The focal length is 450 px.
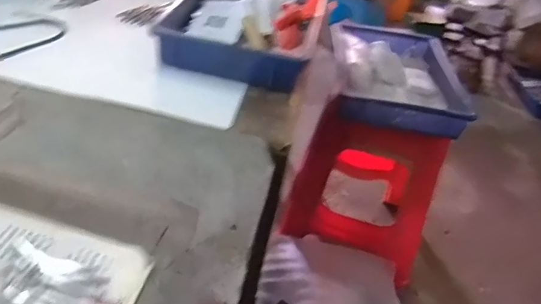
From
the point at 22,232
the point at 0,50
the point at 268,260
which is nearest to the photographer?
the point at 22,232

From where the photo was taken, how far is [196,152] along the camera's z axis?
62.8cm

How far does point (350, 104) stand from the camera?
103.9 cm

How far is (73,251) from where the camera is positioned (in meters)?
0.461

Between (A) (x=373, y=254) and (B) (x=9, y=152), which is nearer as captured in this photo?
(B) (x=9, y=152)

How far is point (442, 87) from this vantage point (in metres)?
1.184

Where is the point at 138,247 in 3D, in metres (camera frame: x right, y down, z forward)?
(-0.143, 0.103, 0.481)

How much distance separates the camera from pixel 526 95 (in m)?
2.501

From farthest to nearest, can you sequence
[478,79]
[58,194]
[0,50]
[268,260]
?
1. [478,79]
2. [268,260]
3. [0,50]
4. [58,194]

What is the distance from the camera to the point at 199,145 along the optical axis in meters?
0.643

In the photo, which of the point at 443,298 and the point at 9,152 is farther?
the point at 443,298

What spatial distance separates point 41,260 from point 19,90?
1.214ft

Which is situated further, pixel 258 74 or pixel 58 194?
pixel 258 74

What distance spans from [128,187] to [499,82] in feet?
8.272

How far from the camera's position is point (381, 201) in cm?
163.1

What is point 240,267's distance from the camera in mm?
487

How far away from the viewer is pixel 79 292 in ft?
1.382

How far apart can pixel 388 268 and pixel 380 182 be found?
390 mm

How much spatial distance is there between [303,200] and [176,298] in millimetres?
879

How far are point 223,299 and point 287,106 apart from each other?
406mm

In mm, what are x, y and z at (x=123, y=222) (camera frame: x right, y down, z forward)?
(-170, 81, 508)

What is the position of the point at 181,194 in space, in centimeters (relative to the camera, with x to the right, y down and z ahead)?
(-11.2, 5.3, 55.4)

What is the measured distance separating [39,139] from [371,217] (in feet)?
4.262
